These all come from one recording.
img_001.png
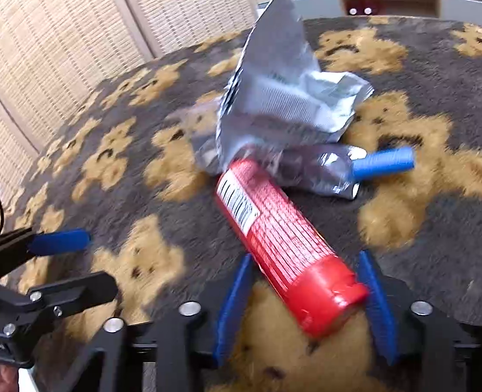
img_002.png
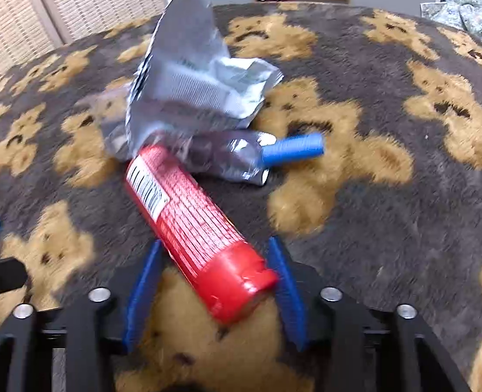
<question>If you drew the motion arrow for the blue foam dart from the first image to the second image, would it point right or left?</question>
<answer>left</answer>
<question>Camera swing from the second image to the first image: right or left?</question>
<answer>left</answer>
